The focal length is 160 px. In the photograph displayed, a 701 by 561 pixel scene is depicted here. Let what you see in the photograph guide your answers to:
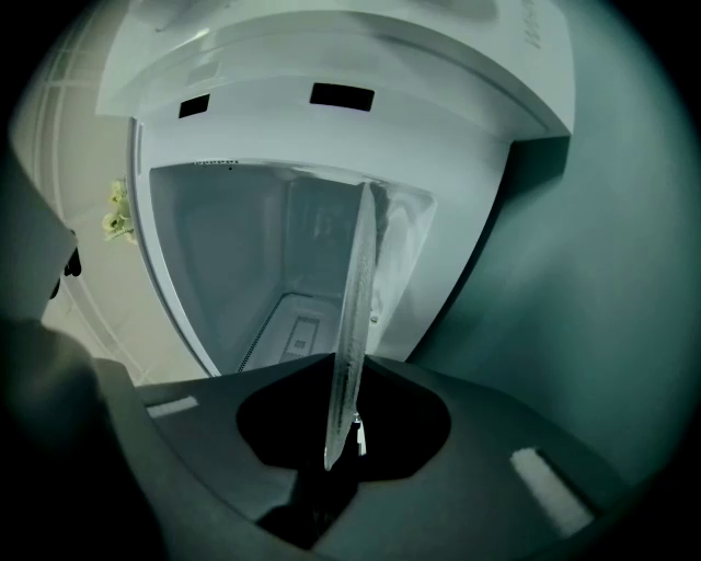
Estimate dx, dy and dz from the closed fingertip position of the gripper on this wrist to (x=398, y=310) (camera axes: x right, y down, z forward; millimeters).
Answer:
(36, -32, -5)

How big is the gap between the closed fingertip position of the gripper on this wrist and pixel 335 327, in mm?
262

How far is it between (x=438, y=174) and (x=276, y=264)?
35.9 cm

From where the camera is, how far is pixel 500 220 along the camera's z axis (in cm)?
7.7

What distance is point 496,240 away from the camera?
79mm

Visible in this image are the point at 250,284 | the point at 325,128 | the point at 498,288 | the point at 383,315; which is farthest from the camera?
the point at 250,284

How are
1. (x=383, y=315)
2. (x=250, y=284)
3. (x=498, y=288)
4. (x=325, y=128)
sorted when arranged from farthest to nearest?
(x=250, y=284) → (x=383, y=315) → (x=498, y=288) → (x=325, y=128)

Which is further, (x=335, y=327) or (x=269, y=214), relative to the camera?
(x=335, y=327)

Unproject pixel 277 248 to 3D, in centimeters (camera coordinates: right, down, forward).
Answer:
(-16.2, -6.3, 34.1)

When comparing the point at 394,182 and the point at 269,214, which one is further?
the point at 269,214

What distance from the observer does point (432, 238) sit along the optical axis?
0.252ft

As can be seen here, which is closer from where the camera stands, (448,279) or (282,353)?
(448,279)

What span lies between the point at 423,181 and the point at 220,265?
22.0cm

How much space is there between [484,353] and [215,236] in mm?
258

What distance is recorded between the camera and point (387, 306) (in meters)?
0.110

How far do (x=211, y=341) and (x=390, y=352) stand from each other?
202 mm

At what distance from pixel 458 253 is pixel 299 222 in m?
0.321

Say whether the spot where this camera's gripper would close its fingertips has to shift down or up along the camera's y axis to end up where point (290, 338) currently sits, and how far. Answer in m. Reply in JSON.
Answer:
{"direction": "down", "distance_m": 0.073}

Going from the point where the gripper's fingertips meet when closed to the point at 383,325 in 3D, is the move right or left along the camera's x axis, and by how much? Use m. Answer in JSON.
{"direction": "right", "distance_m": 0.029}

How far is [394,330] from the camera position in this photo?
0.361 ft

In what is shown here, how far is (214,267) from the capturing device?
159 millimetres

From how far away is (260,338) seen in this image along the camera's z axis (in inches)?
10.80

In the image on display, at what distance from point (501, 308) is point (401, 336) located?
0.220 ft

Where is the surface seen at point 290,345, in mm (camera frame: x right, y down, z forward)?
(-121, 136, 303)

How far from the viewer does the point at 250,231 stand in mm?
229

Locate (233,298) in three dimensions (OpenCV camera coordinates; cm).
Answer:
(-16.9, 3.1, 20.8)

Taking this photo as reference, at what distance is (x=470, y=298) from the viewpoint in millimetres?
96
